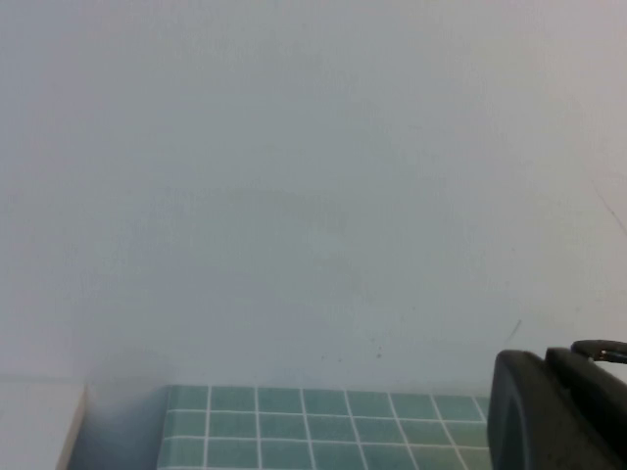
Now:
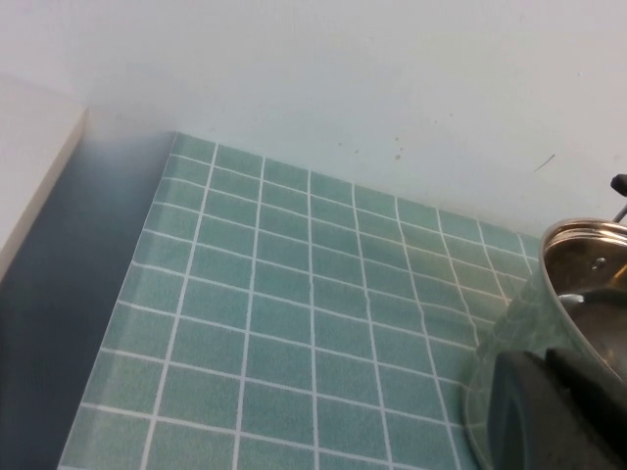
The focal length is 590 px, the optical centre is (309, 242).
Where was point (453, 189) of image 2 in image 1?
[440, 372]
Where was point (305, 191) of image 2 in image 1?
[300, 412]
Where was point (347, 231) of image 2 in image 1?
[349, 445]
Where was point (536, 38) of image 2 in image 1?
[468, 231]
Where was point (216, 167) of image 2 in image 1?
[212, 412]
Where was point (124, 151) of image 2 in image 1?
[125, 415]
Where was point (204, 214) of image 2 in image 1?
[207, 468]
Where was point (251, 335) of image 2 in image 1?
out of view
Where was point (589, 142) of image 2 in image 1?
[548, 302]
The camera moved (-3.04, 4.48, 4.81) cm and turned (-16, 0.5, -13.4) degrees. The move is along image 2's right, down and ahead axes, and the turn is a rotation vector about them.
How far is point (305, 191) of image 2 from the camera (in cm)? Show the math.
Same point in image 1: (300, 412)
Lens distortion: small
Without the rotation = (300, 412) rotated by (16, -0.5, 13.4) degrees = (276, 237)
Shift in y = 237 - 191 = 46 px
Pixels from centre = 237 - 242 = -5 px
Depth = (focal length * move down - pixels from centre * move ahead) / shift = (590 * 4.48 - (-5) * 4.81) / 46 = (2643.2 - (-24.05)) / 46 = 2667.25 / 46 = 58.0 cm
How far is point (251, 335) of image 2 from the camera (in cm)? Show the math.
Same point in image 1: out of view, so can't triangulate
Depth ~ 40.4 cm
